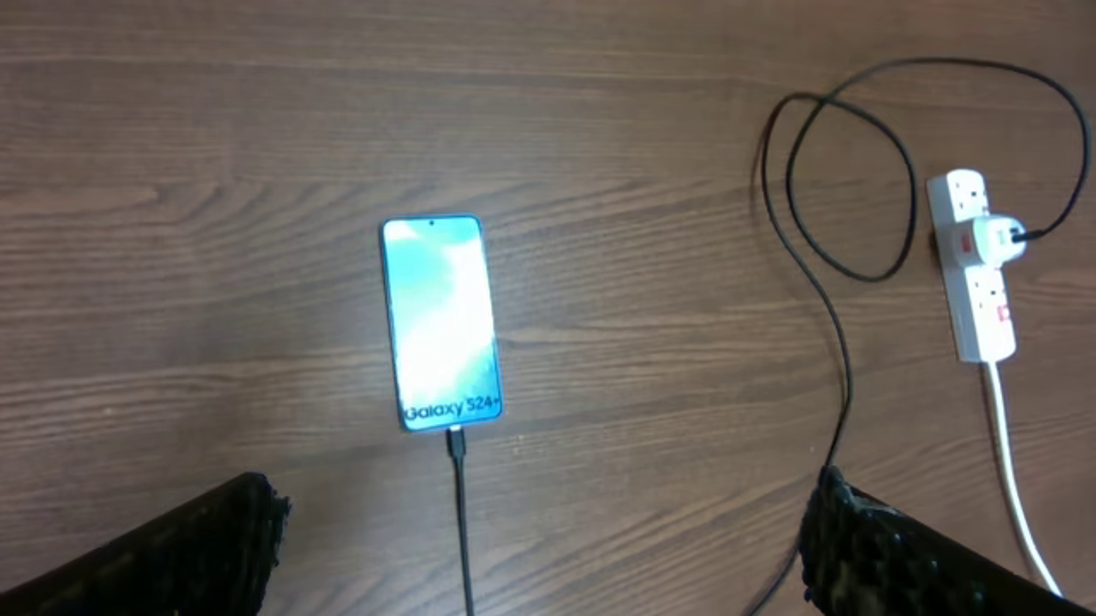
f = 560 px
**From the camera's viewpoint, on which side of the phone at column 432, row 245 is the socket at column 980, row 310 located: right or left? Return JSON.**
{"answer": "right"}

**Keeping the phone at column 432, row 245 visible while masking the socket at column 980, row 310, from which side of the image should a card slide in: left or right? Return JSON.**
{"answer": "right"}

